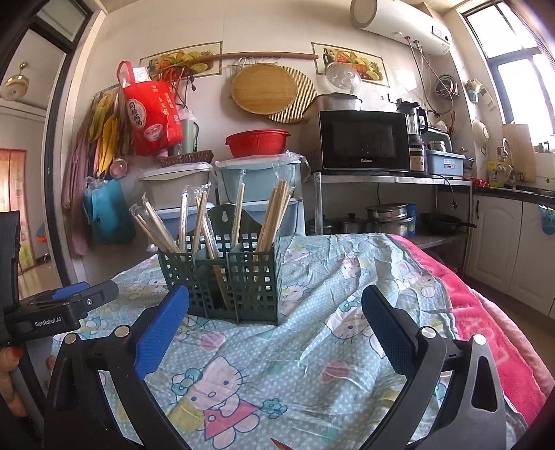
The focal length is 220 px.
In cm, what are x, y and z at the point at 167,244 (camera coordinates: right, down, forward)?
(-15.6, 2.7, 27.8)

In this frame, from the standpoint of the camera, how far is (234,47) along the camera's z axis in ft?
3.268

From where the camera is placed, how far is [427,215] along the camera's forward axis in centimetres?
125.9

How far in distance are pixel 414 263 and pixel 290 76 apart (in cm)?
119.5

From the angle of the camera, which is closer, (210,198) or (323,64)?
(210,198)

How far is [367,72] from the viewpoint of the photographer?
1.141m

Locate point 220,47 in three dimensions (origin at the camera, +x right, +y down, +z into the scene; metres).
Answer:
(-0.358, -1.136, 0.984)

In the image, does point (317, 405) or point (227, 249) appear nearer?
point (317, 405)

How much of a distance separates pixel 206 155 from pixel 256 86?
54.7cm

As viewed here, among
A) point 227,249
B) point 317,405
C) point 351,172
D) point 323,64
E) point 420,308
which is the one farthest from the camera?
point 323,64

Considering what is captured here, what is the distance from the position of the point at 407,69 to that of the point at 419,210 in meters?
1.194

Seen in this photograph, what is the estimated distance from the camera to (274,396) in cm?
15.2

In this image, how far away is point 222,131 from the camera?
1.092 metres

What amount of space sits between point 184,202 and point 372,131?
79.0 cm

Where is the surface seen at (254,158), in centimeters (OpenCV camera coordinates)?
(-8.7, -25.8, 80.0)

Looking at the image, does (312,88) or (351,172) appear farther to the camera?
(312,88)

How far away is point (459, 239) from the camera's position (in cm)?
103.2

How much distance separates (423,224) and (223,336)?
1.452 meters

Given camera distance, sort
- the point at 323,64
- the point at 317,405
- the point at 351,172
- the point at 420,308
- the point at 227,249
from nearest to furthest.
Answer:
the point at 317,405 < the point at 420,308 < the point at 227,249 < the point at 351,172 < the point at 323,64

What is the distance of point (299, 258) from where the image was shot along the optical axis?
0.518 metres

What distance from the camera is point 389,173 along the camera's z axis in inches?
33.53

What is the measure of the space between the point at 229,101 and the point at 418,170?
3.608ft

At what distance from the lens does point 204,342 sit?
0.233 m
